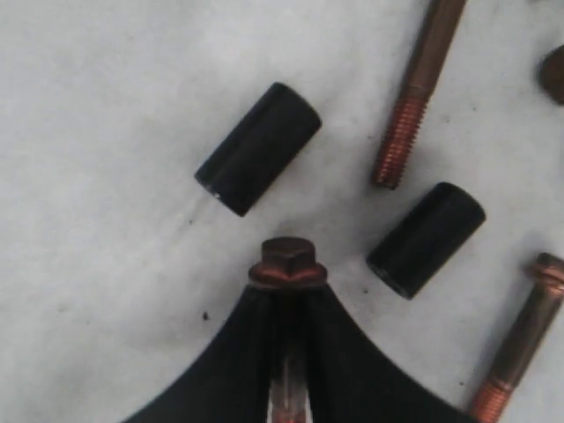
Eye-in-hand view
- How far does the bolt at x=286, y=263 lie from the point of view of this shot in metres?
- Estimated at 0.109 m.
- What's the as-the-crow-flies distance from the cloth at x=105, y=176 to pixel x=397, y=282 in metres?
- Approximately 0.087 m.
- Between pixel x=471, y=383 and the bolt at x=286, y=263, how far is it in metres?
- Around 0.093 m.
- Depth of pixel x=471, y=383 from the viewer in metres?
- Pixel x=471, y=383 sits about 0.154 m away.
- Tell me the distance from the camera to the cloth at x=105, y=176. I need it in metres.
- Looks like 0.118 m.
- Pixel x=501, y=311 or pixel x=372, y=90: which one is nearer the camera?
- Pixel x=372, y=90 is closest.
